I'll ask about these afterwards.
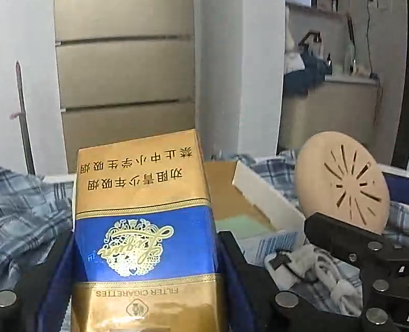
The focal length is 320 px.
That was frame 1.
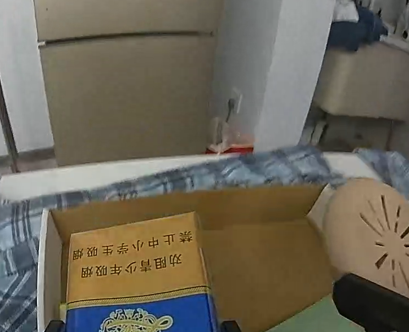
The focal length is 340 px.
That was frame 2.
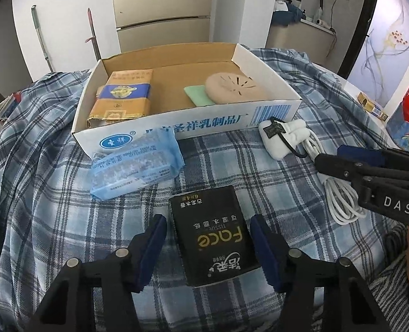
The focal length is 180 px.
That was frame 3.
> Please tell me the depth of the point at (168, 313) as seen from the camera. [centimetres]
8.9 cm.
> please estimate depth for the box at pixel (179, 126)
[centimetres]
The camera is 15.7 cm from the box at pixel (179, 126).
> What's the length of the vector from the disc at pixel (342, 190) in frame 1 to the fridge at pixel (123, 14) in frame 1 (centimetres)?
They're about 105.4 cm apart.
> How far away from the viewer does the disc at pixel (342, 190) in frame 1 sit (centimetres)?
Depth: 18.5 cm.
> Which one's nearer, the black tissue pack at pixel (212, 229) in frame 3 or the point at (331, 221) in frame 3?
It's the black tissue pack at pixel (212, 229) in frame 3.
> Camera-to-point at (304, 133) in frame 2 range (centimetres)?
Close to 198.6 cm.
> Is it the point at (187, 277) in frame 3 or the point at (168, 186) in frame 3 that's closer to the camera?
The point at (187, 277) in frame 3 is nearer the lens.
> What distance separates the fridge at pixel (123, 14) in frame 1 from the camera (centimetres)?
About 100.8 cm from the camera.
